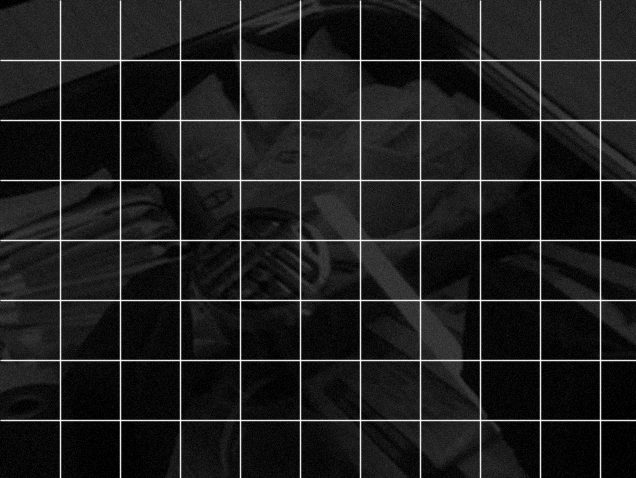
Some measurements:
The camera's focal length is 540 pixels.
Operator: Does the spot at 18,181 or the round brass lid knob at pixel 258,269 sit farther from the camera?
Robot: The spot at 18,181
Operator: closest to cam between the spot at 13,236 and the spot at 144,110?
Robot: The spot at 13,236
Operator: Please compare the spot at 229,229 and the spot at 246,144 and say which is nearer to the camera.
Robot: The spot at 229,229
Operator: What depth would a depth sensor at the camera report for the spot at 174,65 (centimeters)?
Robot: ~21.7 centimetres
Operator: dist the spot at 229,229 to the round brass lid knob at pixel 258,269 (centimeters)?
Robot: ~1.5 centimetres
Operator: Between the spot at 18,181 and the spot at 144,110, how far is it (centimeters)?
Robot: ~5.9 centimetres
